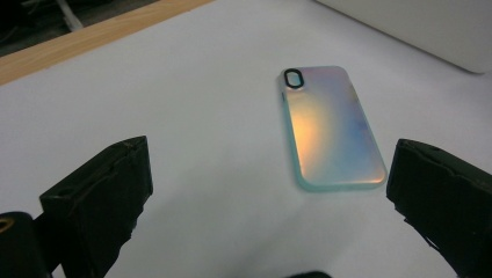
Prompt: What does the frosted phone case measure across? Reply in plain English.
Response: My estimate is 8.1 centimetres.

